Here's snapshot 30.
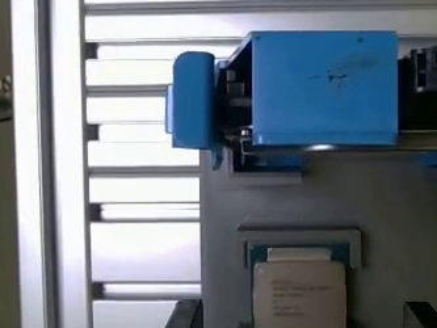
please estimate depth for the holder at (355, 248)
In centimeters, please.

22.8 cm

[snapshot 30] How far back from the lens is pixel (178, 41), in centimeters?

25.2 cm

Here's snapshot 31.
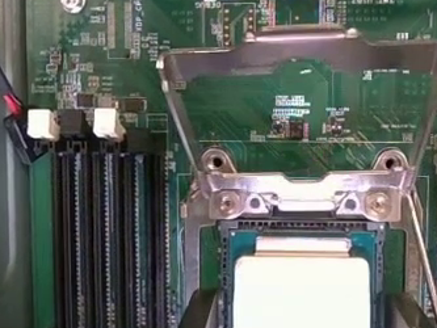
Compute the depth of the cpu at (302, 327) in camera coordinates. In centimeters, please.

16.0 cm

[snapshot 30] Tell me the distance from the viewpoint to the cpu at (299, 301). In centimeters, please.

22.8 cm

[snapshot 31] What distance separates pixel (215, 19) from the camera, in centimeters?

16.7 cm

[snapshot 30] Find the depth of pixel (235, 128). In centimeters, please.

9.6 cm

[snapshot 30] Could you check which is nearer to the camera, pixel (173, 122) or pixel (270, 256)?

pixel (173, 122)

